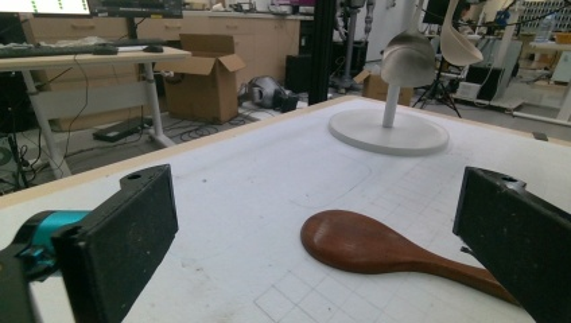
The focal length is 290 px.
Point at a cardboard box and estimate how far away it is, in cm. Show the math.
Location: (201, 92)
Edge pixels: (198, 119), (201, 35)
Span in pixels = sqrt((201 - 198)**2 + (119 - 35)**2) = 84 px
Real span ~ 68.0 cm
Depth = focal length * real span / span in pixels = 290 * 68.0 / 84 = 234.8 cm
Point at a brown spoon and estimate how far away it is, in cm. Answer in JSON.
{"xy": [348, 240], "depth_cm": 25.1}
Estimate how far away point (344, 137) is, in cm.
48.3
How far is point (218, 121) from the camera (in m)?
2.363
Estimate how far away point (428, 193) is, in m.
0.350
